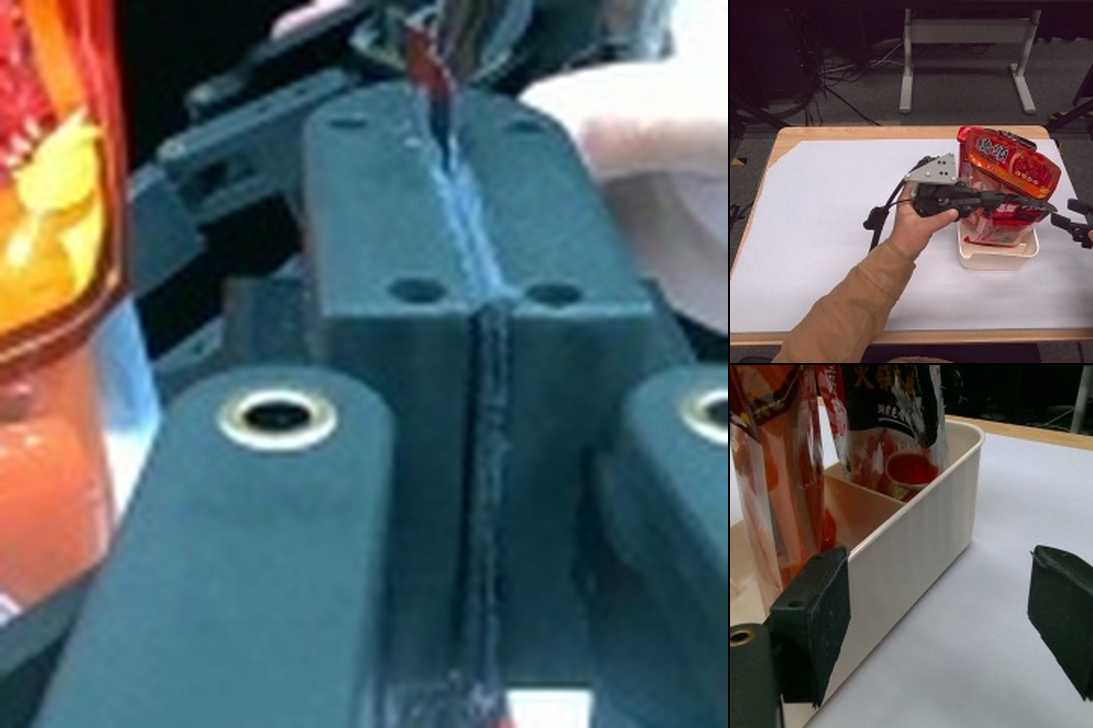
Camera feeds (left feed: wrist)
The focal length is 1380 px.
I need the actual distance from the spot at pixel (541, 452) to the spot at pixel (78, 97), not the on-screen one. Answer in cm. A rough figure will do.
About 14 centimetres
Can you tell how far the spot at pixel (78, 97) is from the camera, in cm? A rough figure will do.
About 21 centimetres
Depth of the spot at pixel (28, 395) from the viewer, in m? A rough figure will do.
About 0.21 metres
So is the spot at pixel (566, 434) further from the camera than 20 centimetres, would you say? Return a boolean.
False
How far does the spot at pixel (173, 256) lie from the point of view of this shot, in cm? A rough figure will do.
About 33 centimetres
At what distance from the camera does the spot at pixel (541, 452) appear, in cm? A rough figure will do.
About 9 centimetres
